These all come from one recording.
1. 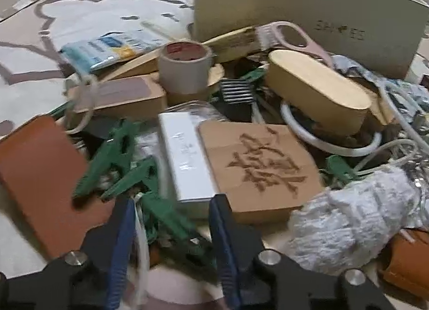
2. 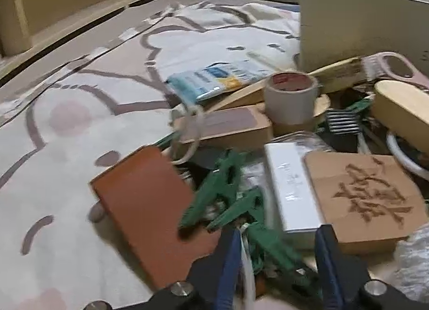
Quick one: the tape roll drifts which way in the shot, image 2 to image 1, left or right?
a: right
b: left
b

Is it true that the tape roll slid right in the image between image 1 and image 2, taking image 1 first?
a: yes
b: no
a

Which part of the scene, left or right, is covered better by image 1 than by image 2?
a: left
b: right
b

